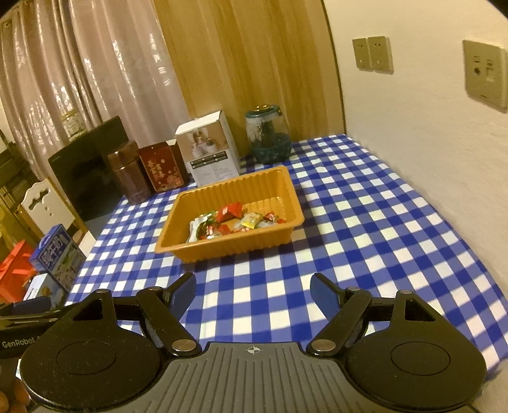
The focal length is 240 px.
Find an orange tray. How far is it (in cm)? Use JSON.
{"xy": [265, 191], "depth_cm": 55.0}
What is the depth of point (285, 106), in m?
0.706
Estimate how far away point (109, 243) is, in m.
0.585
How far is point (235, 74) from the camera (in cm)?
63.1
